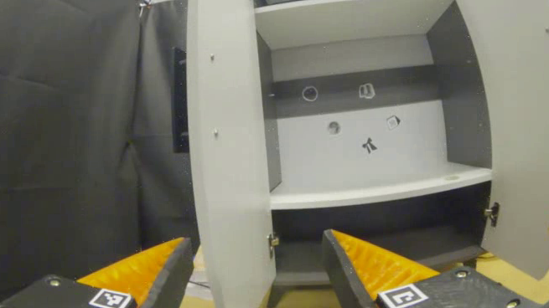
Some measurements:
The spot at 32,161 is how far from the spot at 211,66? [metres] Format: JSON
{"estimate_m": 0.817}
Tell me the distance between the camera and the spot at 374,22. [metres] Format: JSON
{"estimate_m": 0.597}
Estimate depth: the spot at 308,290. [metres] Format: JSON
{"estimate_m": 0.521}
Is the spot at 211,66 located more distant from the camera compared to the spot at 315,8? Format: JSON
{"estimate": false}
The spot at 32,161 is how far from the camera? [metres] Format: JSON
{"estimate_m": 0.636}
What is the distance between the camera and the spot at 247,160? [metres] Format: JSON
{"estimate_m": 0.434}
